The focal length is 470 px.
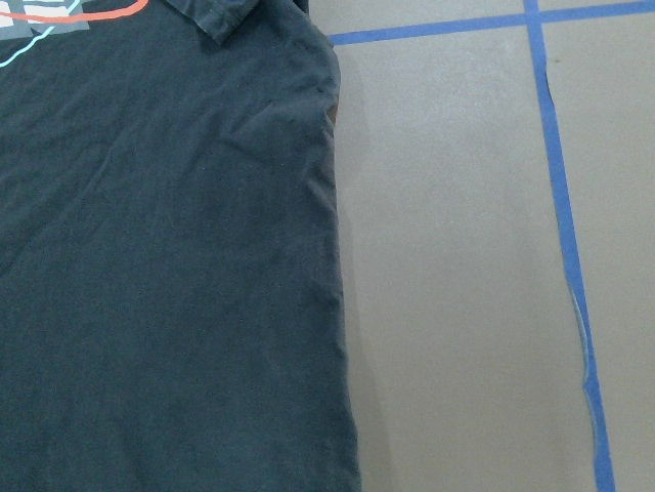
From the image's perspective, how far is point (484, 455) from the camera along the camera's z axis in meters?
0.272

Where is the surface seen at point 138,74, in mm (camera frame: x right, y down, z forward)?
(-150, -134, 372)

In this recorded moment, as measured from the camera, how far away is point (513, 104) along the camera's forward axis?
0.330 metres

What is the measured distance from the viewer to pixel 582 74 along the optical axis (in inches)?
12.97

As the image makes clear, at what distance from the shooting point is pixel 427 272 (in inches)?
12.04

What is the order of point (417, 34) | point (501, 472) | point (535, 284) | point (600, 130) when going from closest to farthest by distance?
point (501, 472) → point (535, 284) → point (600, 130) → point (417, 34)

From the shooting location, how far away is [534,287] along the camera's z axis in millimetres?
295

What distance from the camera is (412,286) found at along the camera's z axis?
30.5cm

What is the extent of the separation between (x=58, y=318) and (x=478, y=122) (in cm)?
32.0

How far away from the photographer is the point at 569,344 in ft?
0.928

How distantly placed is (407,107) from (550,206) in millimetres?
119

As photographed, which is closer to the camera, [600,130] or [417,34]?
[600,130]

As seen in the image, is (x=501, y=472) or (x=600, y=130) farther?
(x=600, y=130)

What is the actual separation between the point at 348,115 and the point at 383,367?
7.09 inches

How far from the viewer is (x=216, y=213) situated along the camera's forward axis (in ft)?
1.098

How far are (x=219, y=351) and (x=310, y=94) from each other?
19.2cm

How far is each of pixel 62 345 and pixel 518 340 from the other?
29.7cm

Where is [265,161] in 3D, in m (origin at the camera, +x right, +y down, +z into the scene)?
(-0.046, -0.060, 0.341)

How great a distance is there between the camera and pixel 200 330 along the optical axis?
12.24 inches

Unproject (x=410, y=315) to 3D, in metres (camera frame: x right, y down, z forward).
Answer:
(0.052, 0.045, 0.300)

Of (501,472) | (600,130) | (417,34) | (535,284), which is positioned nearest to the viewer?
(501,472)

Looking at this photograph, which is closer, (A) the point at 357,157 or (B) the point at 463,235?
(B) the point at 463,235

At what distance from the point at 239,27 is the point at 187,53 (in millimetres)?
46
